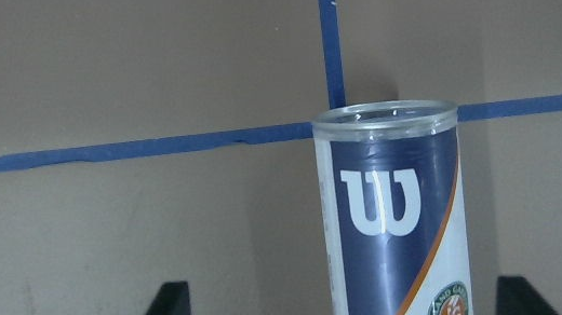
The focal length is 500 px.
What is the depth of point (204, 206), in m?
0.296
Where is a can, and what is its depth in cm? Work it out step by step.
Position in the image: (388, 155)
Endpoints: (327, 242), (465, 231)
Apparent span = √((465 - 327)² + (242 - 231)²) = 138 px
Actual span ≈ 6.6 cm
Distance = focal length · actual span / apparent span = 500 · 6.6 / 138 = 23.9 cm
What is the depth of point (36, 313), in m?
0.295
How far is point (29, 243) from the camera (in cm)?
29.1
